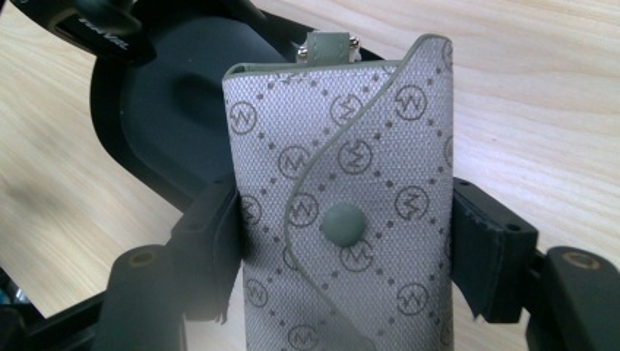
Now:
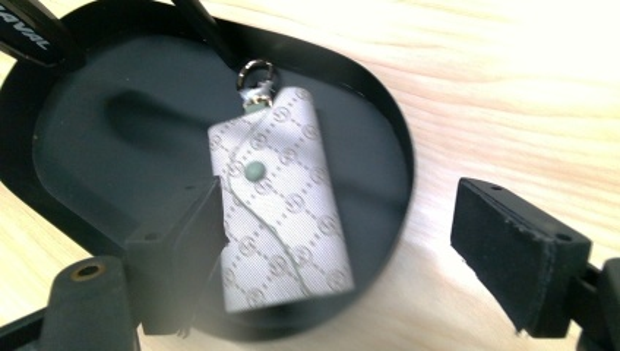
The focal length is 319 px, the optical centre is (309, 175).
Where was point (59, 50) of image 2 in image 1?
[136, 49]
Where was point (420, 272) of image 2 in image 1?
hidden
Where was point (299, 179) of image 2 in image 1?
hidden
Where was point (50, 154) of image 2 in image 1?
[135, 127]
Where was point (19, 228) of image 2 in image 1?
[123, 187]
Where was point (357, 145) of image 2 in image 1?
hidden
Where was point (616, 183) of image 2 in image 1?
[612, 178]
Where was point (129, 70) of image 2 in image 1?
[189, 52]
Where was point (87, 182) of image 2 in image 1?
[168, 152]
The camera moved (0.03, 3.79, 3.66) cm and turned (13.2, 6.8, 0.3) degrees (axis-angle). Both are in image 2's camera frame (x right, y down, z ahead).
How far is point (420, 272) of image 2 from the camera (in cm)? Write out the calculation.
Match in image 1: hidden, so can't triangulate
Depth by eye ≈ 15.2 cm
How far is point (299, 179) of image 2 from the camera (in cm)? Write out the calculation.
Match in image 1: hidden, so can't triangulate
Depth by eye ≈ 15.2 cm
